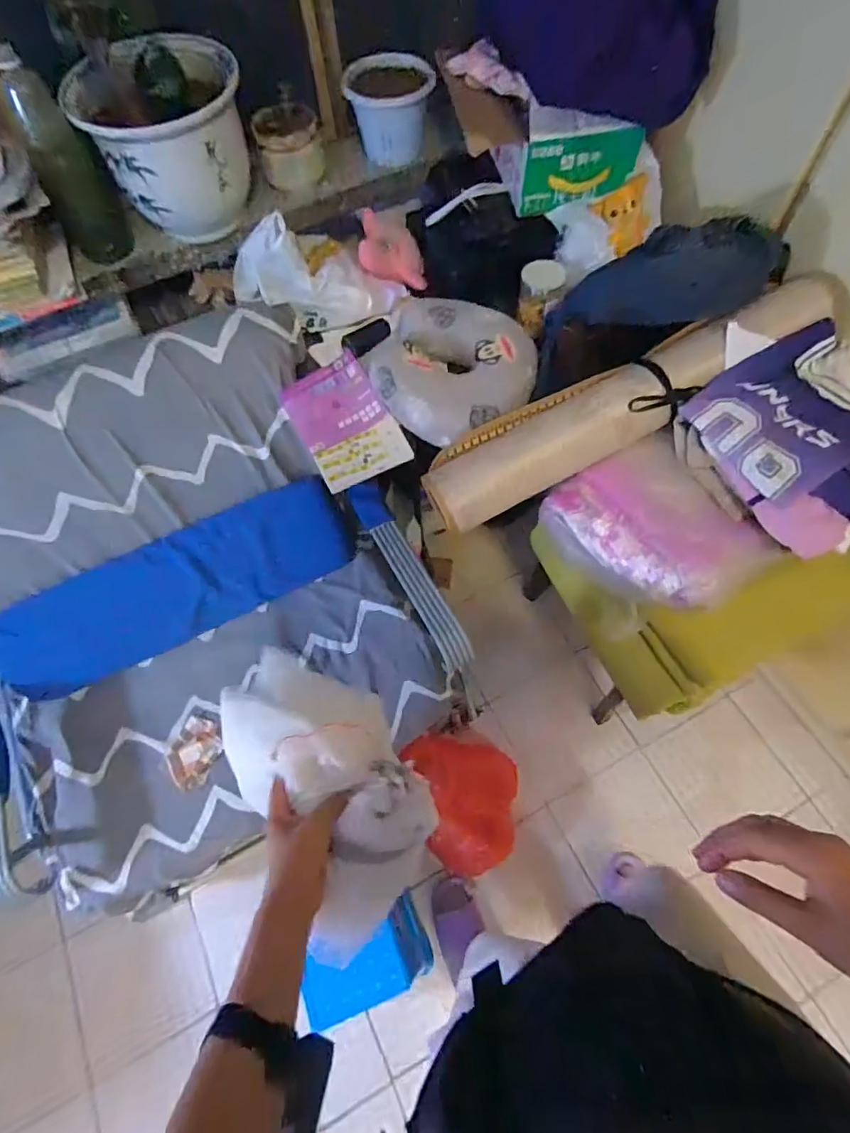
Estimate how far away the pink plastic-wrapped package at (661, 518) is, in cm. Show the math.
Endpoints: (591, 466), (721, 598)
Actual span ≈ 28.7 cm
Span in the image = √((721 − 591)² + (598 − 466)²) = 185 px
Focal length ≈ 530 px
Distance = focal length × actual span / span in the image = 530 × 28.7 / 185 = 82.2 cm
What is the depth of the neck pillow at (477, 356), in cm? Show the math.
Endpoints: (360, 361), (537, 361)
Actual span ≈ 30.6 cm
Span in the image = 537 − 360 = 177 px
Distance = focal length × actual span / span in the image = 530 × 30.6 / 177 = 91.6 cm
